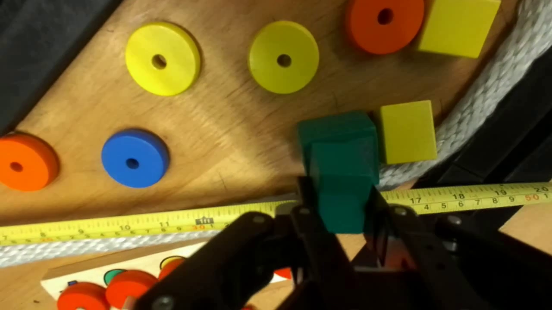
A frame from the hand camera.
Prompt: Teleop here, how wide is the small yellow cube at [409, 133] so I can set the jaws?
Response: 2.8 centimetres

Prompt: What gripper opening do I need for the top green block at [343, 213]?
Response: 2.6 centimetres

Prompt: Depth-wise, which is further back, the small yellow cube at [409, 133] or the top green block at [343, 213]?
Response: The small yellow cube

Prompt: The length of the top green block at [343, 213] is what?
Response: 4.4 centimetres

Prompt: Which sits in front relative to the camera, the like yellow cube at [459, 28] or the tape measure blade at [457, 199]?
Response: The like yellow cube

